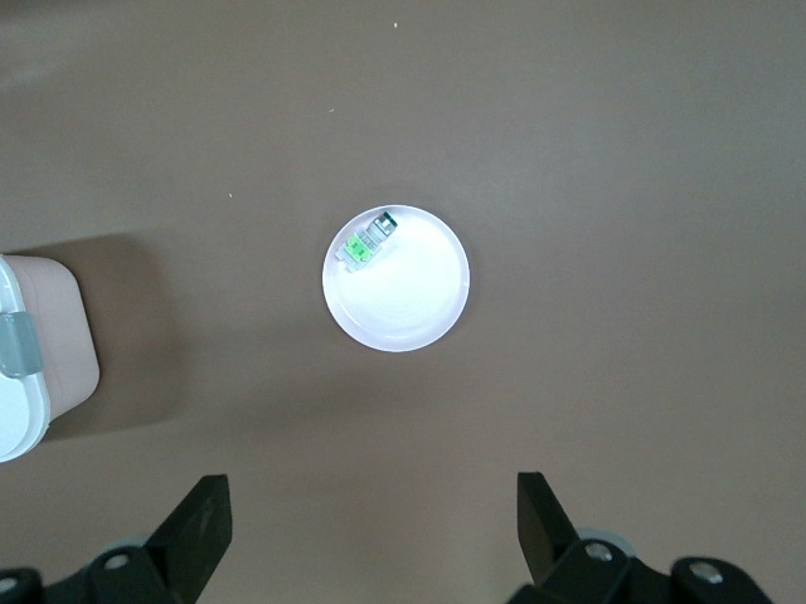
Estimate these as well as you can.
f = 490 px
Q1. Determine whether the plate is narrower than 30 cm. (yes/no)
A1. yes

